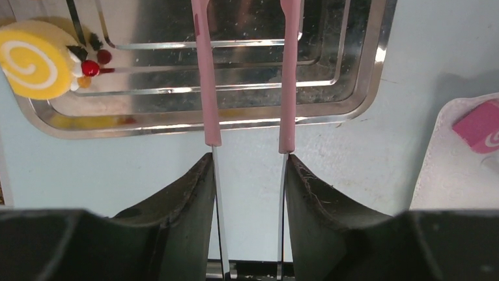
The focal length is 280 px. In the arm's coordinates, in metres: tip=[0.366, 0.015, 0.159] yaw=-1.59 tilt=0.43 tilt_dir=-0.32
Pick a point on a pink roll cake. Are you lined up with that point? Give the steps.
Pink roll cake: pixel (488, 126)
Spot straight below the gripper: (234, 75)
Error right in the image ≈ 0.282 m
Error up in the image ≈ -0.062 m
Image right, in the arm's axes = (cos(yaw), sin(yaw)) = (cos(-1.59), sin(-1.59)) = (-0.019, -1.000)
Image up, in the arm's axes = (-sin(yaw), cos(yaw)) = (1.000, -0.019)
Move = error right × image right + error up × image up = 0.282 × (-0.019, -1.000) + (-0.062) × (1.000, -0.019) = (-0.067, -0.281) m
Target = tip + move = (0.366, 0.015) + (-0.067, -0.281) = (0.299, -0.266) m
Distance to move = √((-0.067)² + (-0.281)²) = 0.289 m
Lined up (within 0.02 m)? 0.289 ≥ 0.02, so no
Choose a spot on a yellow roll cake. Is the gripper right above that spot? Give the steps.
Yellow roll cake: pixel (30, 59)
Spot straight below the gripper: (234, 75)
Error right in the image ≈ -0.159 m
Error up in the image ≈ 0.031 m
Image right, in the arm's axes = (cos(yaw), sin(yaw)) = (cos(-1.59), sin(-1.59)) = (-0.019, -1.000)
Image up, in the arm's axes = (-sin(yaw), cos(yaw)) = (1.000, -0.019)
Move = error right × image right + error up × image up = -0.159 × (-0.019, -1.000) + 0.031 × (1.000, -0.019) = (0.034, 0.158) m
Target = tip + move = (0.366, 0.015) + (0.034, 0.158) = (0.400, 0.173) m
Distance to move = √(0.034² + 0.158²) = 0.162 m
Lined up (within 0.02 m)? 0.162 ≥ 0.02, so no
